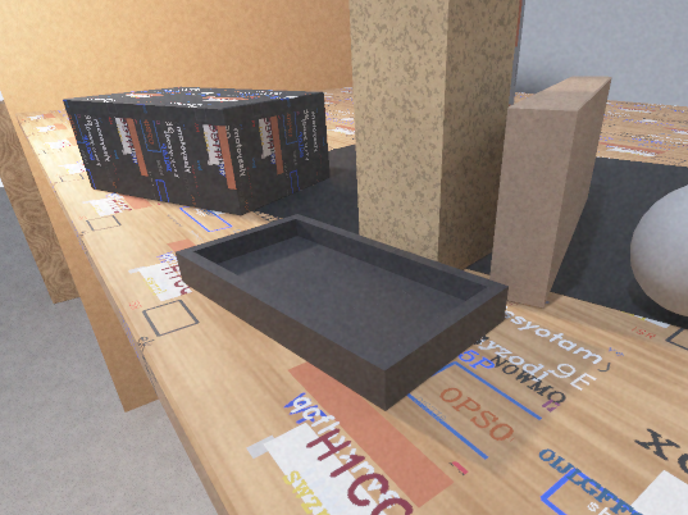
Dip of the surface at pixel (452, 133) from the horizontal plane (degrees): 90°
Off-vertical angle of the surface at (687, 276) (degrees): 2°
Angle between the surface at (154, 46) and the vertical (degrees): 0°
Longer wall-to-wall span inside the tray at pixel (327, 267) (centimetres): 15.3 cm
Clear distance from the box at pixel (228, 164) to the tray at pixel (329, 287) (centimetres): 8.0 cm
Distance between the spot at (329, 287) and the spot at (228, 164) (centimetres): 17.6 cm
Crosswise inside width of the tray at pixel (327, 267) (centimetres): 7.5 cm
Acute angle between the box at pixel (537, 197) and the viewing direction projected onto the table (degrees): 33°
